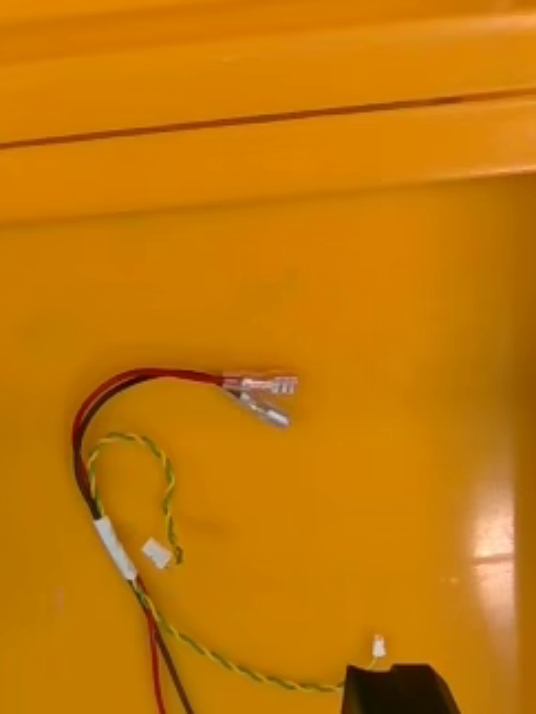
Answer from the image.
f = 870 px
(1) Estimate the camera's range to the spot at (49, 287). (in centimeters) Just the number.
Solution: 24.3
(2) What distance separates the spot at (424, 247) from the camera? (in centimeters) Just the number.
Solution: 24.9
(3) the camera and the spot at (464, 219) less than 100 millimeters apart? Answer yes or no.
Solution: no
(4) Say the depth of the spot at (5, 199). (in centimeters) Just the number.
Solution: 16.8
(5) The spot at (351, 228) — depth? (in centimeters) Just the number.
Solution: 24.4
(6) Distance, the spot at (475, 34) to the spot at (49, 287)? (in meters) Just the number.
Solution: 0.135
